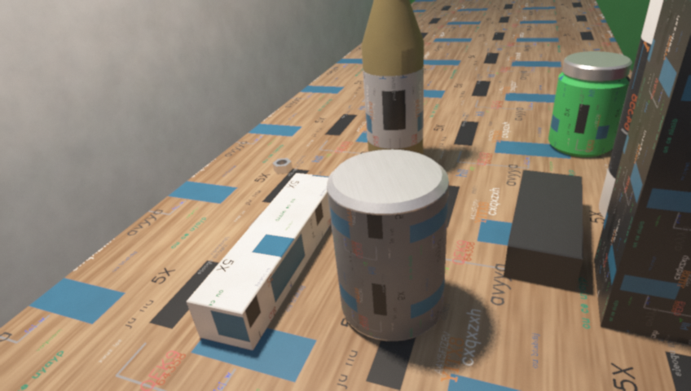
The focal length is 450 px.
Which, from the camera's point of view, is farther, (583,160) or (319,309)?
(583,160)

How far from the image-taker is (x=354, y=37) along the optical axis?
62.28 inches

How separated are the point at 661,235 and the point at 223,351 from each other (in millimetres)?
278

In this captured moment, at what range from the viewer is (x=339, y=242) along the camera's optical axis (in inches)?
10.83

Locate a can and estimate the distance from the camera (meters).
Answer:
[389, 241], 0.252 meters

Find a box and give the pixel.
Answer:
(262, 265)

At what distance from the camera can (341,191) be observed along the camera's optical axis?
258 mm

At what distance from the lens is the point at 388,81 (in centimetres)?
42.1

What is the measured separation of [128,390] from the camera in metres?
0.285

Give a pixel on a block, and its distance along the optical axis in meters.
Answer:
[547, 230], 0.336 meters

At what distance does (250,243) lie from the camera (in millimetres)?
346

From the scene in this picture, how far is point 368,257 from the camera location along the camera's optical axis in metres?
0.262

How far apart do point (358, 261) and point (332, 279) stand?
9.5cm

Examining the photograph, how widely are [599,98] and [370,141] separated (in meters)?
0.233

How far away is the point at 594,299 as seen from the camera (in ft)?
1.039

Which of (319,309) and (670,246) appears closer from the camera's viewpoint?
(670,246)

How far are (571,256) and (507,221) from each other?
0.095 meters

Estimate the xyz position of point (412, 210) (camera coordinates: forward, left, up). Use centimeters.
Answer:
(24.3, -3.7, -0.8)

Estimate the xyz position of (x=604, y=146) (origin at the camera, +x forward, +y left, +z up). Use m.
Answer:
(0.477, -0.276, 0.053)

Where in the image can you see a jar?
[589,103]

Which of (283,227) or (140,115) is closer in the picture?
(283,227)
